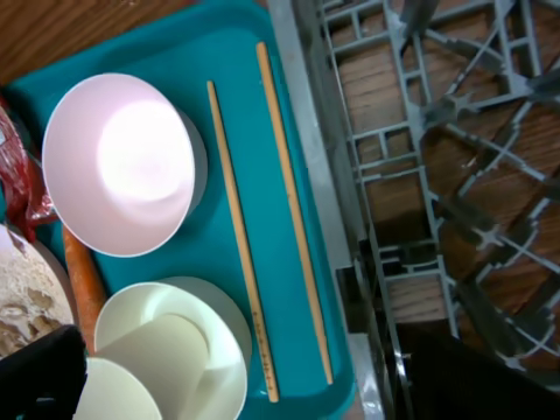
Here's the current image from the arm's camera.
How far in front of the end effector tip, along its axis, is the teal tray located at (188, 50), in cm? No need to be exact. 21 cm
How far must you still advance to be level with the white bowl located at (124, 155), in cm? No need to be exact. 21 cm
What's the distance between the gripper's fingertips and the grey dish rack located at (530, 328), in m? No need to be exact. 0.20 m
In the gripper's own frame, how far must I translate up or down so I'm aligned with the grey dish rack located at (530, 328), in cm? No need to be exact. 8 cm down
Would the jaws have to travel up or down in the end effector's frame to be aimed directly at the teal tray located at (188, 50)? up
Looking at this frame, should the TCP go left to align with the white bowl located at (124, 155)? yes
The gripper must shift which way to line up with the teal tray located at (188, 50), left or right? left
